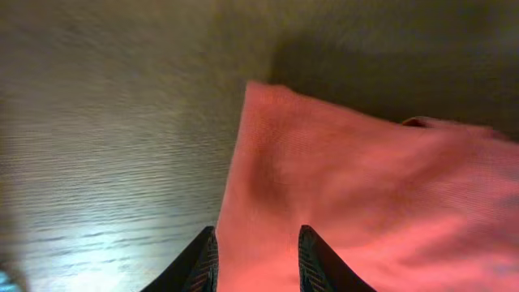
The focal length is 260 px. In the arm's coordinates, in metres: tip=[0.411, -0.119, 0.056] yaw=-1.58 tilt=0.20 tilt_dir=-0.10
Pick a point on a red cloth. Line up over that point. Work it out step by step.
Red cloth: pixel (402, 191)
Spot straight below the gripper: (257, 177)
Gap right in the picture ≈ 0.085 m
Gap up in the picture ≈ -0.006 m
Picture right, in the arm's axes = (cos(yaw), sin(yaw)) = (cos(-1.58), sin(-1.58)) = (-0.009, -1.000)
Picture up, in the arm's axes = (-sin(yaw), cos(yaw)) = (1.000, -0.009)
Move = gap right · picture right + gap up · picture up = 0.085 · (-0.009, -1.000) + (-0.006) · (1.000, -0.009) = (-0.007, -0.085) m
Goal = tip + move = (0.411, -0.119) + (-0.007, -0.085) = (0.404, -0.204) m
Distance to move = √((-0.007)² + (-0.085)²) = 0.085 m
Lined up before moving (within 0.02 m)? 0.085 ≥ 0.02, so no
